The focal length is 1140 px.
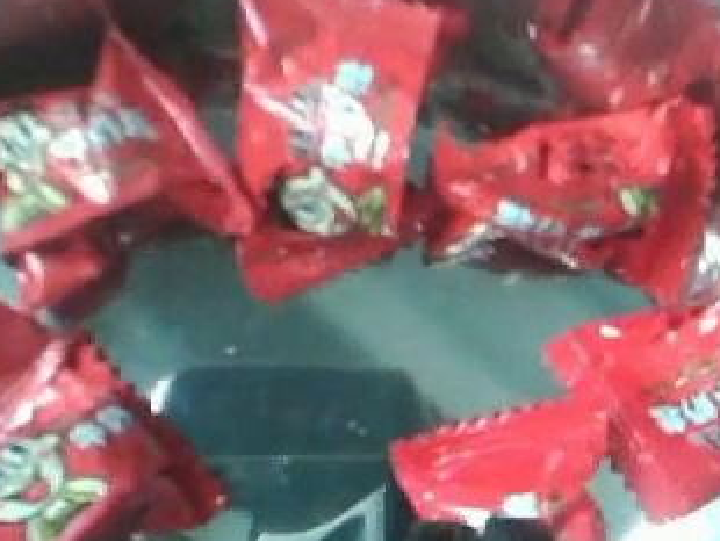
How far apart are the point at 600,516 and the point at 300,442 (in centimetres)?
4.3

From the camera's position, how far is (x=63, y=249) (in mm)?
151

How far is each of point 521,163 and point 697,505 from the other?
0.172 ft

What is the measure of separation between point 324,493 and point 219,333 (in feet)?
0.087

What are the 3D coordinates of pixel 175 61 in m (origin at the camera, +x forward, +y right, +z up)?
(0.156, -0.024, 0.028)

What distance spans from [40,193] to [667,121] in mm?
80

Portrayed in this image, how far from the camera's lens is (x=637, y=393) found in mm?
153

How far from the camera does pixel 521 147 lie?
146mm

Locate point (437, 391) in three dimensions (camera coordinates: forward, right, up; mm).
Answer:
(161, 11, -17)

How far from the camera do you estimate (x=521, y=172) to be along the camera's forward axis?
0.144m

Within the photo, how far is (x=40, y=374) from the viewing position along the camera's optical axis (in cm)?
15.4

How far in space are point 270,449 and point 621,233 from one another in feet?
0.185

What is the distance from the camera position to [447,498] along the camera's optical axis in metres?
0.153

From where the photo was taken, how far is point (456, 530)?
0.110 meters

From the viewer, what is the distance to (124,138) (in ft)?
0.486

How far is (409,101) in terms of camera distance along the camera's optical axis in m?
0.143

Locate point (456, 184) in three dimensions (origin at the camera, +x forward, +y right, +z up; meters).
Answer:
(0.142, 0.012, 0.011)

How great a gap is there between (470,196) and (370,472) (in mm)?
43
